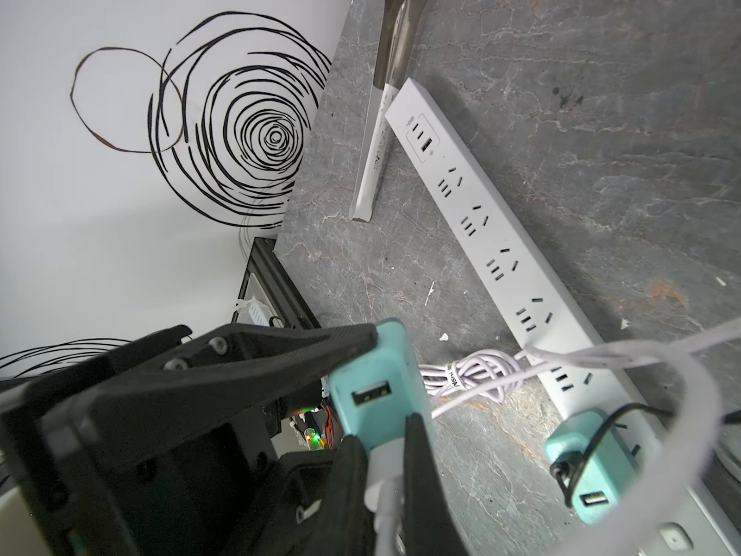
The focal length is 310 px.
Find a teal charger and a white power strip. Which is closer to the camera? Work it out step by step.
Teal charger: pixel (377, 388), depth ≈ 10.4 cm
White power strip: pixel (547, 321), depth ≈ 23.6 cm
Compare the depths: 10.4 < 23.6
Closer: teal charger
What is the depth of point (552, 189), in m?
0.282
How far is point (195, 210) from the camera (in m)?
0.525
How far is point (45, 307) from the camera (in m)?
0.476
